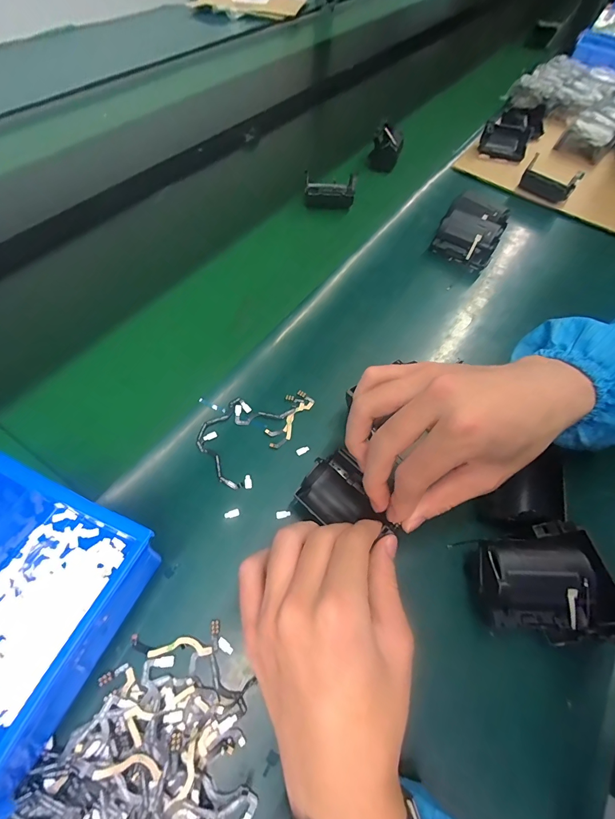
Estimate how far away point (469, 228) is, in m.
0.420
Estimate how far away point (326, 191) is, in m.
0.478
